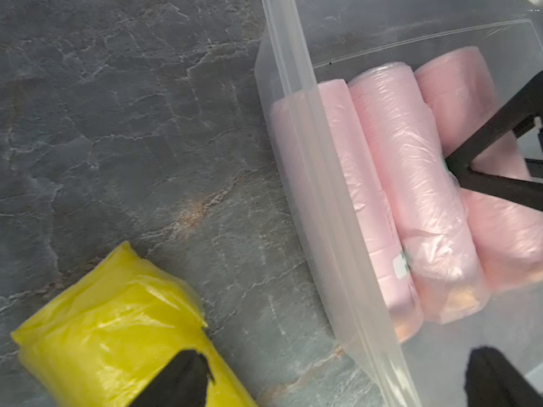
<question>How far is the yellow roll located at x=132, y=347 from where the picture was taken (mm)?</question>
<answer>166 mm from the camera.</answer>
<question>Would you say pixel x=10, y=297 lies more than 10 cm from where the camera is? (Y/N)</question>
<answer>Y.</answer>
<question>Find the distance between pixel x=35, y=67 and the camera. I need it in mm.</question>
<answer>Depth: 204 mm.</answer>
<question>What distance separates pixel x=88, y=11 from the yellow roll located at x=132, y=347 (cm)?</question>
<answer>Best guess: 15.9 cm.</answer>
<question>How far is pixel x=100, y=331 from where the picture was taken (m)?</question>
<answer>Pixel x=100, y=331 sits about 0.163 m away.</answer>
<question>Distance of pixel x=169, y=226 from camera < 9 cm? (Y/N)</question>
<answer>N.</answer>
